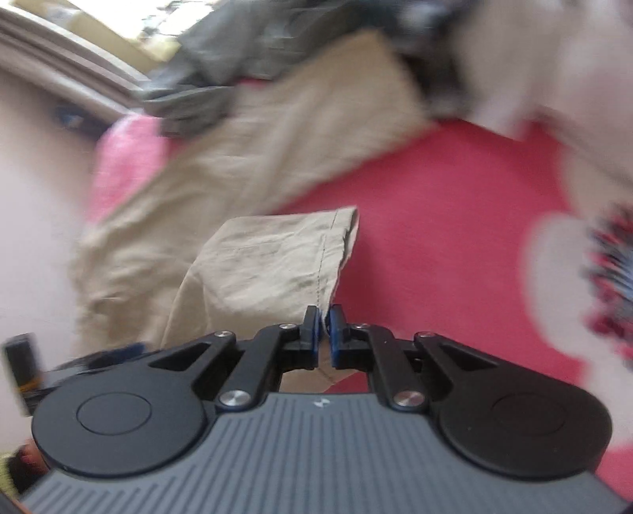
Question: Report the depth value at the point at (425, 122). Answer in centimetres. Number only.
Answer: 20.1

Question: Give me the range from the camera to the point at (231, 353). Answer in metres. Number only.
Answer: 0.085

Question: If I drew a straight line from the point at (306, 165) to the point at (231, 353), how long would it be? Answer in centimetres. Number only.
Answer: 19.0

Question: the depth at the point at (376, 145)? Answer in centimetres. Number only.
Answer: 21.4

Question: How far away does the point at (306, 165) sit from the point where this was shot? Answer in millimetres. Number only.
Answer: 239

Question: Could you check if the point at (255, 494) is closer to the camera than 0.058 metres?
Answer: Yes.

